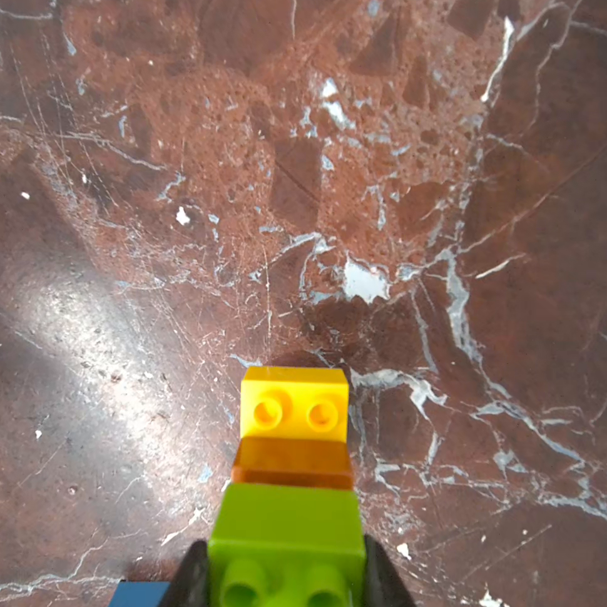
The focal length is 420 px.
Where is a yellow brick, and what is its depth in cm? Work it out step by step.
Location: (293, 399)
Opposite edges: (242, 400), (347, 405)
Apparent size = √((347 − 242)² + (405 − 400)²) = 105 px
True size ≈ 3.1 cm
Distance = focal length × true size ÷ apparent size = 420 × 3.1 ÷ 105 = 12.4 cm
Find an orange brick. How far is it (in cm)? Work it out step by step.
Location: (285, 462)
Opposite edges: (235, 458), (350, 465)
Apparent size = √((350 − 235)² + (465 − 458)²) = 115 px
True size ≈ 3.2 cm
Distance = focal length × true size ÷ apparent size = 420 × 3.2 ÷ 115 = 11.7 cm
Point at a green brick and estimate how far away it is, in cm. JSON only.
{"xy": [285, 545], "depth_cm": 8.4}
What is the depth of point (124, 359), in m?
0.18
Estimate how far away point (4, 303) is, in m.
0.18
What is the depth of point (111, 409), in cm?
18.8
